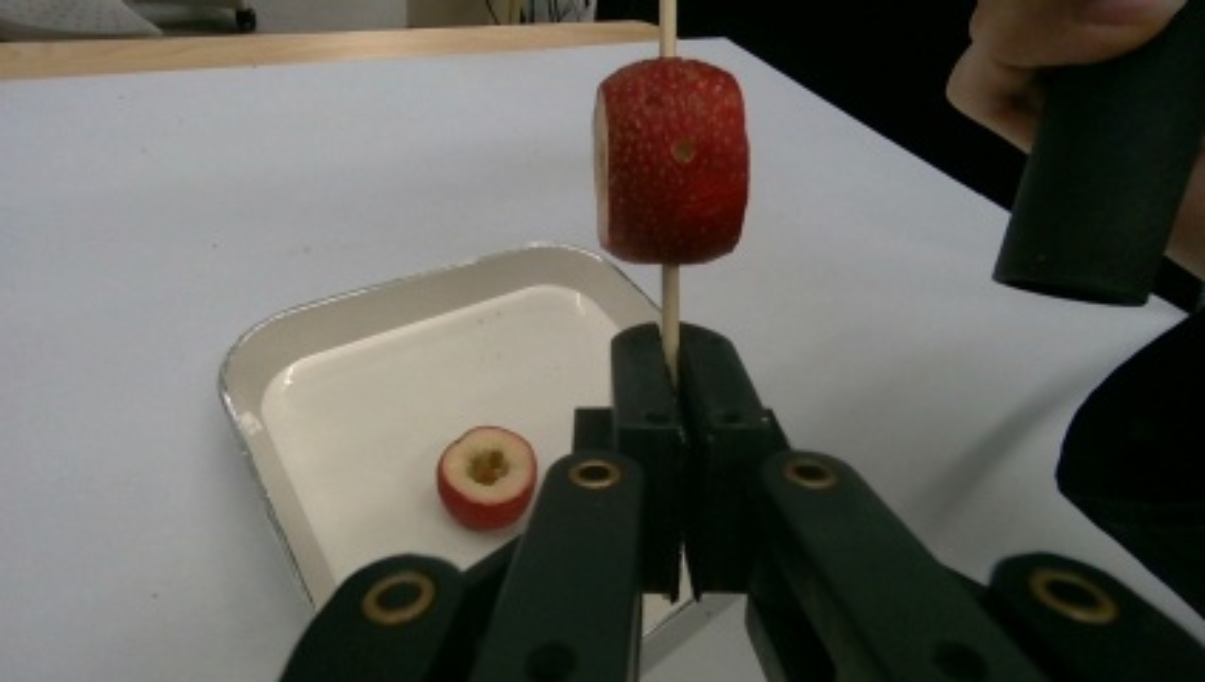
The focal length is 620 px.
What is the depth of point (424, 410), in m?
0.211
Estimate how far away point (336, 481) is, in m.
0.187
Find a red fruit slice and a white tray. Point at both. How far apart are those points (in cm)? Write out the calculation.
Red fruit slice: at (487, 470), depth ≈ 18.3 cm
White tray: at (461, 348), depth ≈ 23.4 cm
Offset across the image ≈ 4.1 cm
Depth offset = 23.4 - 18.3 = 5.1 cm
Straight-line distance = sqrt(offset across the image^2 + depth offset^2) = sqrt(4.1^2 + 5.1^2) = 6.5 cm
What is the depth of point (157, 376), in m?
0.202
